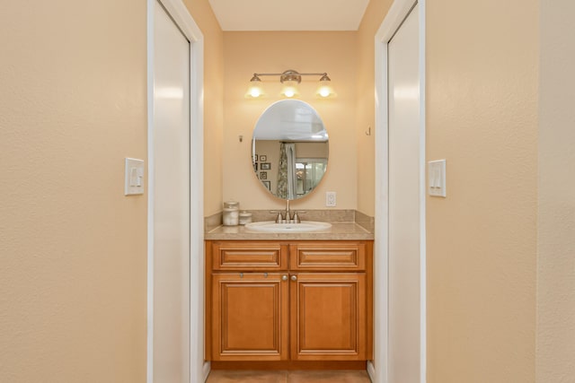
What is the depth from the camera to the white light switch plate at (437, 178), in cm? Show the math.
Edges: (436, 160), (436, 197)
Actual size across the line of sight ≈ 12.0 cm
Size in pixels = 197 - 160 = 37 px
Focal length ≈ 380 px
Depth = focal length × actual size / size in pixels = 380 × 12.0 / 37 = 123.2 cm
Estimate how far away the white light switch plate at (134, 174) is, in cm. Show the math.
Edges: (134, 158), (134, 195)
Actual size across the line of sight ≈ 12.1 cm
Size in pixels = 195 - 158 = 37 px
Depth = focal length × actual size / size in pixels = 380 × 12.1 / 37 = 124.3 cm
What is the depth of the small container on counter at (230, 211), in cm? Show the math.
Edges: (230, 201), (230, 226)
Actual size across the line of sight ≈ 17.8 cm
Size in pixels = 226 - 201 = 25 px
Depth = focal length × actual size / size in pixels = 380 × 17.8 / 25 = 270.6 cm
